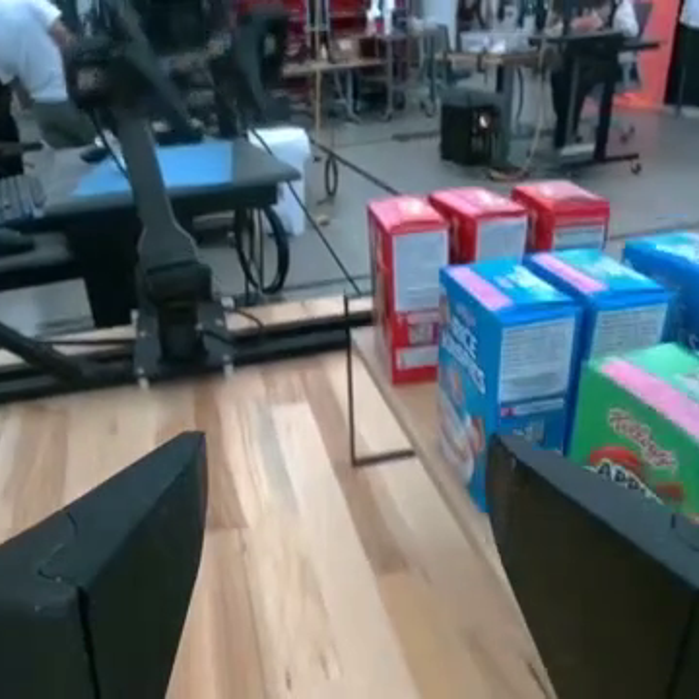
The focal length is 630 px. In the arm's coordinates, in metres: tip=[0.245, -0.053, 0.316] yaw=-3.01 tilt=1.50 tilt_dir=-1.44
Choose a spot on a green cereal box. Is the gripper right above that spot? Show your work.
Green cereal box: at (682, 435)
Where the gripper would land: below the image
Gap right in the image ≈ 0.115 m
Gap up in the image ≈ 0.086 m
Image right, in the arm's axes = (cos(yaw), sin(yaw)) = (cos(-3.01), sin(-3.01)) = (-0.991, -0.131)
Image up, in the arm's axes = (-sin(yaw), cos(yaw)) = (0.131, -0.991)
Move = gap right × image right + gap up × image up = 0.115 × (-0.991, -0.131) + 0.086 × (0.131, -0.991) = (-0.103, -0.100) m
Goal = tip + move = (0.245, -0.053) + (-0.103, -0.100) = (0.142, -0.153) m
Distance to move = √((-0.103)² + (-0.100)²) = 0.144 m
Lined up (within 0.02 m)? 0.144 ≥ 0.02, so no
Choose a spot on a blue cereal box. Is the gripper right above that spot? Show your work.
Blue cereal box: at (509, 319)
Where the gripper would land: below the image
Gap right in the image ≈ 0.087 m
Gap up in the image ≈ 0.180 m
Image right, in the arm's axes = (cos(yaw), sin(yaw)) = (cos(-3.01), sin(-3.01)) = (-0.991, -0.131)
Image up, in the arm's axes = (-sin(yaw), cos(yaw)) = (0.131, -0.991)
Move = gap right × image right + gap up × image up = 0.087 × (-0.991, -0.131) + 0.180 × (0.131, -0.991) = (-0.063, -0.190) m
Goal = tip + move = (0.245, -0.053) + (-0.063, -0.190) = (0.182, -0.243) m
Distance to move = √((-0.063)² + (-0.190)²) = 0.200 m
Lined up (within 0.02 m)? 0.200 ≥ 0.02, so no
